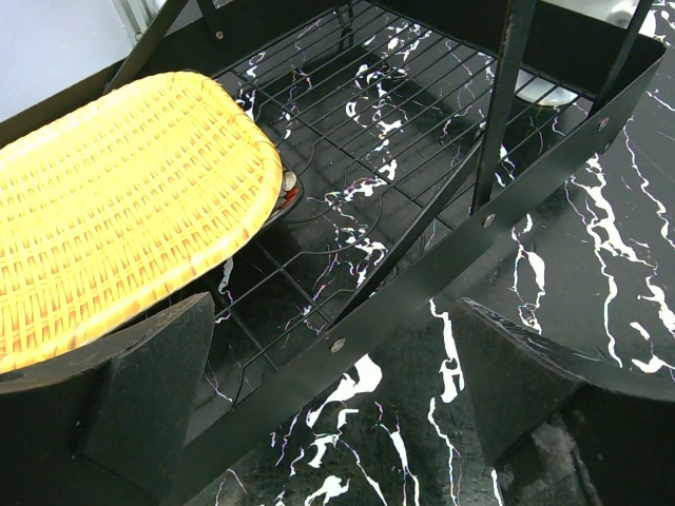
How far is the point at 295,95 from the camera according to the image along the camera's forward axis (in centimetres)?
36.4

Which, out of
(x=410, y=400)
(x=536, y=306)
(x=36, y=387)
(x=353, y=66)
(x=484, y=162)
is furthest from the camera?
(x=353, y=66)

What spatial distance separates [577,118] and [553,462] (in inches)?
12.89

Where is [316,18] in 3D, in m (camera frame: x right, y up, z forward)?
(-0.022, 0.234, 0.400)

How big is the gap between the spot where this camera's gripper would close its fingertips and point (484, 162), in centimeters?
8.6

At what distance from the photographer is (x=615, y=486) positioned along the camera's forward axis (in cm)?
6.8

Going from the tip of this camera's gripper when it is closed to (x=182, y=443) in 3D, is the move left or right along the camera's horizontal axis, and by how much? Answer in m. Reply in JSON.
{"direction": "left", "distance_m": 0.045}

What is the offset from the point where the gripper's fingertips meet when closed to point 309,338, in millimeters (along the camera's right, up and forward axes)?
(-15, -29, 91)

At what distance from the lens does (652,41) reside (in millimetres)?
233

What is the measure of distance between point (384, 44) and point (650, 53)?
23.0 cm

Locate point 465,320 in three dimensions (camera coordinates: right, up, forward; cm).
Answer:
(4.2, -2.1, 13.8)

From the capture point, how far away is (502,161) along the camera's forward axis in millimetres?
305

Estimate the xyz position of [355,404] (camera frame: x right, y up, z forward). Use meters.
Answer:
(0.009, -0.079, 0.220)

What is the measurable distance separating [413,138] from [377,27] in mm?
166

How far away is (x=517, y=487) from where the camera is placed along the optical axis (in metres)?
0.10

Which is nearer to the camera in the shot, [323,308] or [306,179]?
[323,308]

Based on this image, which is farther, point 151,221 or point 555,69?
point 555,69

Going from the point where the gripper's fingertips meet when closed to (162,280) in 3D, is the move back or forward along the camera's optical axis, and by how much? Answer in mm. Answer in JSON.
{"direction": "forward", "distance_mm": 49}

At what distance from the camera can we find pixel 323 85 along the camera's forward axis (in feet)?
1.21

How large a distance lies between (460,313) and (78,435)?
0.377ft

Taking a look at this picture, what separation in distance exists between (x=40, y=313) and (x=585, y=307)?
29.7cm

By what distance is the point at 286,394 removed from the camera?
169 mm

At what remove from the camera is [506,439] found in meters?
0.10

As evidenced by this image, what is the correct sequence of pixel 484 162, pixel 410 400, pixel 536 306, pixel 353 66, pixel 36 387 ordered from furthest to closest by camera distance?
pixel 353 66
pixel 536 306
pixel 410 400
pixel 484 162
pixel 36 387

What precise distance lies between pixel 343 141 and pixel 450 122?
9.0cm

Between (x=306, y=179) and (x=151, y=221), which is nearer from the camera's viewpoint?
(x=151, y=221)

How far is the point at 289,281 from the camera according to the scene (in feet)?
0.86
